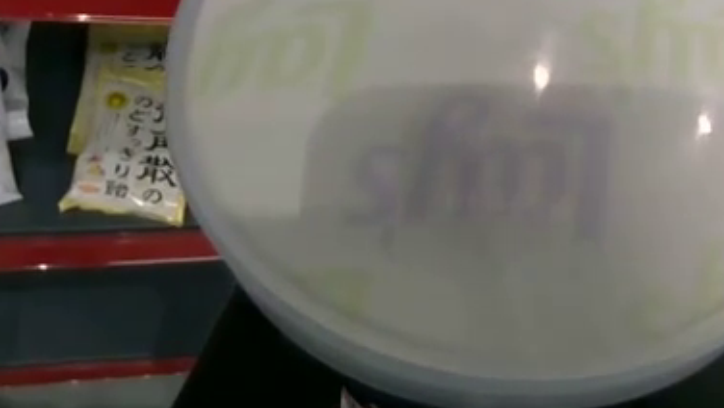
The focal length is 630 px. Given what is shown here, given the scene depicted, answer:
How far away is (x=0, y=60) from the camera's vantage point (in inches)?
28.75

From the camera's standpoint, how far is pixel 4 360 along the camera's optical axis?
102.0 cm

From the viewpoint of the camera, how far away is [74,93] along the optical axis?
0.77 meters

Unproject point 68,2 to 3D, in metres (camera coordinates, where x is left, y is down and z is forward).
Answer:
(0.169, -0.117, 0.373)

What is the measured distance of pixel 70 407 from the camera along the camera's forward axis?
3.518ft

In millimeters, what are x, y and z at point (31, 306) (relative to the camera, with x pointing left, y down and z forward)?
(520, 162, 1048)

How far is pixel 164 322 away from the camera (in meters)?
1.06

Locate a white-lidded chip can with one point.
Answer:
[505, 127]

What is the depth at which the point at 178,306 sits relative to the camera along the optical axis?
1.07 meters

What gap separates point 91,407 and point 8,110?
561 mm

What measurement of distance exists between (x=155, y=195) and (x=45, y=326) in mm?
467

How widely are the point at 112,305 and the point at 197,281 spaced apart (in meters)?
0.13

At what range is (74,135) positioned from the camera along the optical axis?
74.3 cm

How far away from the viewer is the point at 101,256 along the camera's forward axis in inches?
28.56

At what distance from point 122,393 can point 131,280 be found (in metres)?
0.19
